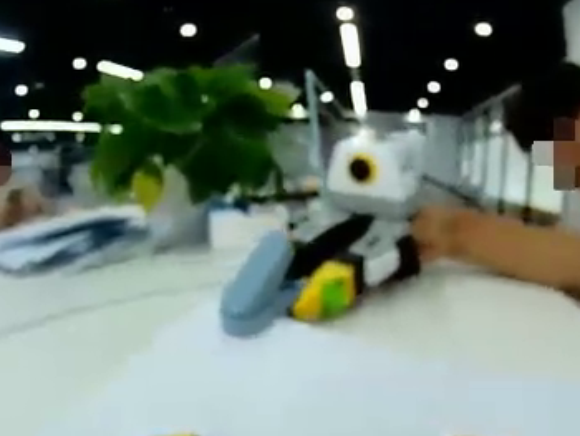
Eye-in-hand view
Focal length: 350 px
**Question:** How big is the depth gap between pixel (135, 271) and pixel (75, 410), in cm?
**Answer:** 23

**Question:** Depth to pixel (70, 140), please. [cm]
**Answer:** 472

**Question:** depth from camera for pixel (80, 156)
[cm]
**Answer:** 472

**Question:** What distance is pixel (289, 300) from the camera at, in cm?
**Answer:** 23

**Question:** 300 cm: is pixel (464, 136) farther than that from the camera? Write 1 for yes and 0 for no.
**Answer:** 1

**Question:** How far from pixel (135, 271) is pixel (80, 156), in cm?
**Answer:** 544

